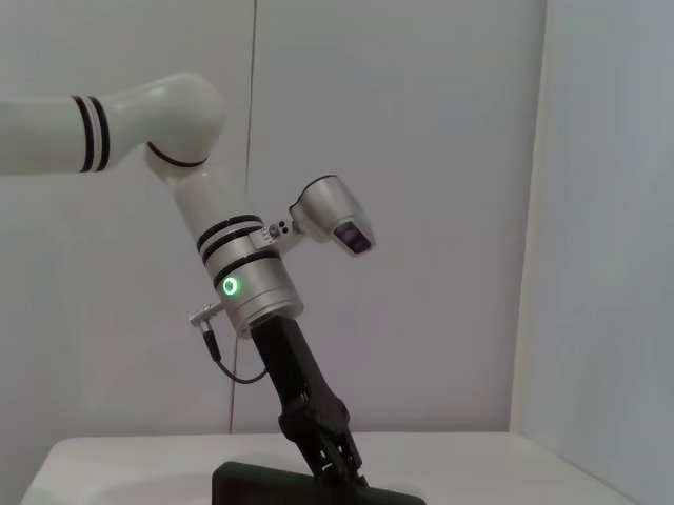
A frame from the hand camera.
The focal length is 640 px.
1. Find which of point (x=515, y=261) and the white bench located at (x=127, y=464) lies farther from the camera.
Of point (x=515, y=261) and the white bench located at (x=127, y=464), the one farther from the camera is point (x=515, y=261).
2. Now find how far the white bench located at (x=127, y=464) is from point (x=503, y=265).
A straight line from point (x=503, y=265) to the white bench located at (x=127, y=464) would be 19.4 inches long.
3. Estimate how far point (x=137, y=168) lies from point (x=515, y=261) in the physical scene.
The distance of point (x=515, y=261) from point (x=137, y=168) is about 18.6 inches.
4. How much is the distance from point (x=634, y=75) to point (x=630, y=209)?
Taking depth into account, point (x=634, y=75) and point (x=630, y=209) are 5.5 inches apart.
